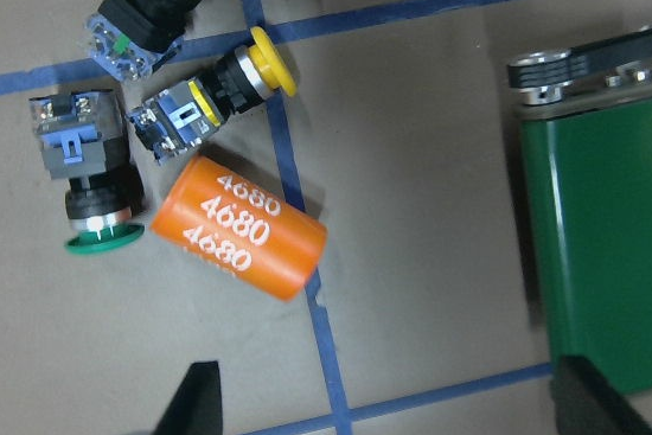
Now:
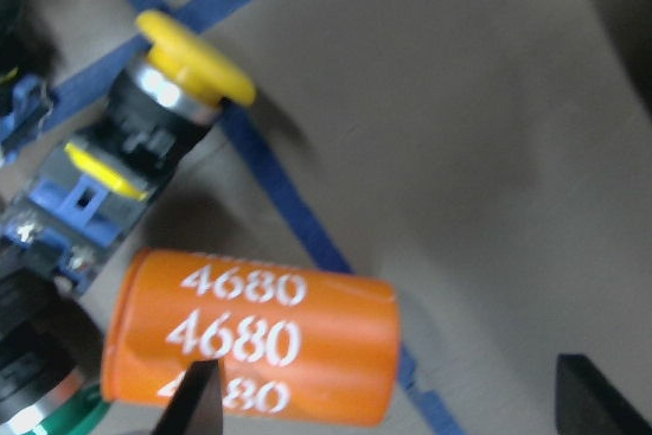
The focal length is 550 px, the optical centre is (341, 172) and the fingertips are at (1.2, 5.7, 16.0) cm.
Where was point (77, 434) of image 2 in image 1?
[117, 242]
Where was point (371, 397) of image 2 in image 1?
[291, 284]
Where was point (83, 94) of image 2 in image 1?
[196, 51]
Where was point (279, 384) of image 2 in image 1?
[248, 253]
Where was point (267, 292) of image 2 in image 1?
[259, 202]
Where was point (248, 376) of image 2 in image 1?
[233, 242]
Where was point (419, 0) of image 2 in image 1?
[403, 73]
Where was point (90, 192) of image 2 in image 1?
[191, 112]
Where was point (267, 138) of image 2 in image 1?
[289, 119]
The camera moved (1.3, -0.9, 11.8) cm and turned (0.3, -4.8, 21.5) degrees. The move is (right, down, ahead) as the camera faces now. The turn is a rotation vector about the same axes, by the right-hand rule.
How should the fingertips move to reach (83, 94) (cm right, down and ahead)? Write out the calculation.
Match in image 1: (196, 51)
Lens distortion: small
With the camera's turn undone = (196, 51) rotated by (-0.3, 4.8, -21.5) degrees = (211, 108)
Shift in x = 211 - 83 = 128 px
Pixels from centre = 211 - 341 = -130 px
Depth = (focal length · move right - pixels from centre · move ahead) / shift = (550 · 1.3 - (-130) · 11.8) / 128 = (715 - (-1534)) / 128 = 2249 / 128 = 17.6 cm
Right of the camera = (x - centre x) · depth / focal length = (83 - 341) · 17.6 / 550 = -8.3 cm
Down from the camera = (y - centre y) · depth / focal length = (94 - 172) · 17.6 / 550 = -2.5 cm
From the fingertips = (right, down, depth) - fingertips = (-8.3, -2.5, 17.6) - (1.2, 5.7, 16.0) = (-9.5, -8.2, 1.6) cm
Would the fingertips close on that exact spot? no
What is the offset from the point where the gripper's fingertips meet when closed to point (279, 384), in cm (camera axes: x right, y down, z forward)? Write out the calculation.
Match in image 1: (248, 253)
Lens distortion: small
With the camera's turn undone = (248, 253) rotated by (-0.3, 4.8, -21.5) degrees = (330, 275)
Shift in y = 275 - 384 = -109 px
Pixels from centre = 275 - 172 = 103 px
Depth = (focal length · move down - pixels from centre · move ahead) / shift = (550 · (-0.9) - 103 · 11.8) / (-109) = (-495 - 1215.4) / (-109) = -1710.4 / (-109) = 15.7 cm
Right of the camera = (x - centre x) · depth / focal length = (279 - 341) · 15.7 / 550 = -1.8 cm
Down from the camera = (y - centre y) · depth / focal length = (384 - 172) · 15.7 / 550 = 6.1 cm
From the fingertips = (right, down, depth) - fingertips = (-1.8, 6.1, 15.7) - (1.2, 5.7, 16.0) = (-3.0, 0.4, -0.3) cm
Would the fingertips close on that exact spot? maybe
